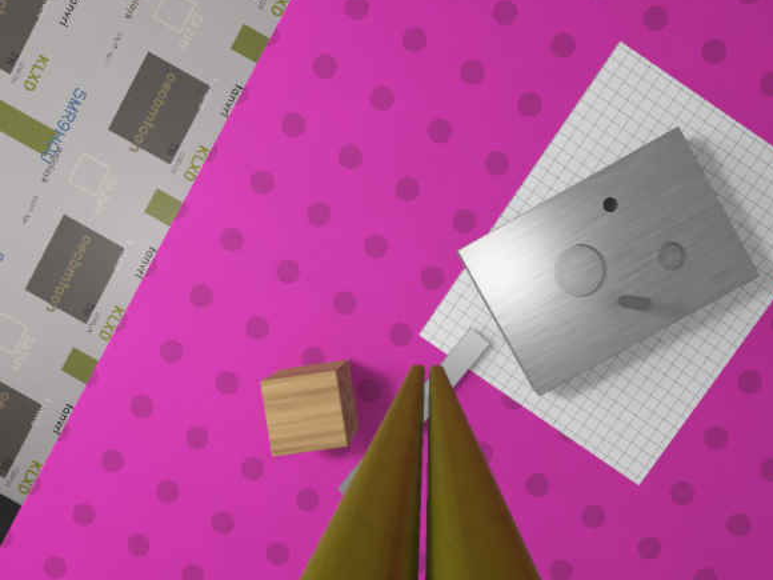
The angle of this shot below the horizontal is 84 deg.
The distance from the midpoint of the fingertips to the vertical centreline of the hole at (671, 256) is 168 millimetres.
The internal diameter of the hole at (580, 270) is 37 millimetres.
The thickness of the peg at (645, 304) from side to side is 9 millimetres.
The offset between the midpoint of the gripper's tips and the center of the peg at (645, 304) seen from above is 131 millimetres.
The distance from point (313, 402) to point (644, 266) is 245 millimetres.
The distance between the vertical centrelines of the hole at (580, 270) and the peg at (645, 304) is 37 millimetres.
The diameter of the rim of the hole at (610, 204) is 10 millimetres.
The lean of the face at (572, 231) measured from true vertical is 90 deg.
